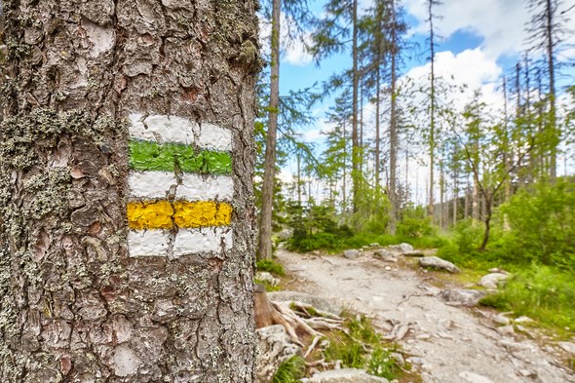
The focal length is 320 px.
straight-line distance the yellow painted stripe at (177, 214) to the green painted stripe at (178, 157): 8.1 cm
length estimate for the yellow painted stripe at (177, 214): 14.7 cm
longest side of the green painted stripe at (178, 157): 14.3 cm
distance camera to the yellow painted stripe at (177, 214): 45.1 cm
